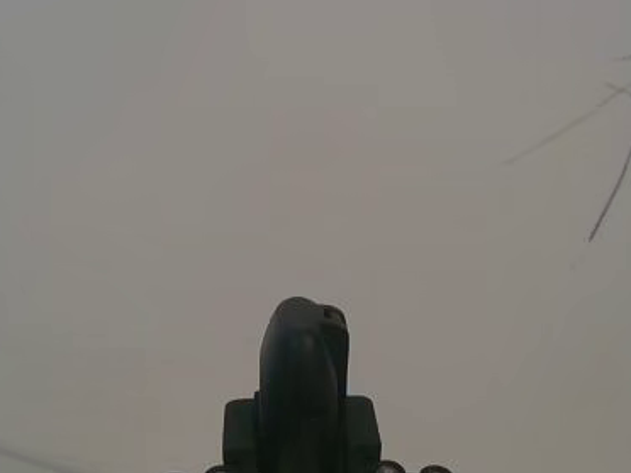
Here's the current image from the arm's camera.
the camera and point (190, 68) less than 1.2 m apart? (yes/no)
yes

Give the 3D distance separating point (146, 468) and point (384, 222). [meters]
about 0.296 m

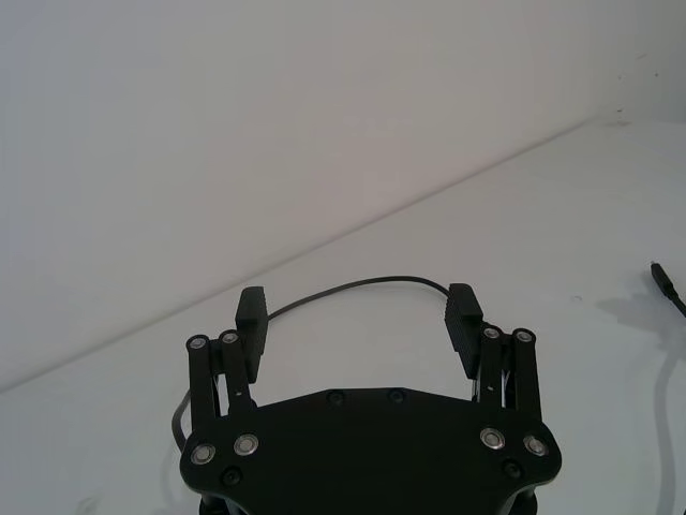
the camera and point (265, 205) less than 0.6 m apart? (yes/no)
yes

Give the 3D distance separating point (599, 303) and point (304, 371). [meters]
about 0.252 m

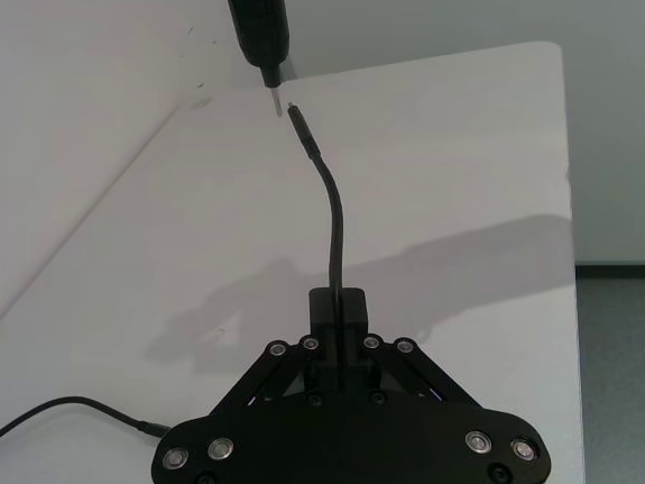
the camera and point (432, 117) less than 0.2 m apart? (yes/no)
no

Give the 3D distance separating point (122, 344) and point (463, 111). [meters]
about 0.415 m

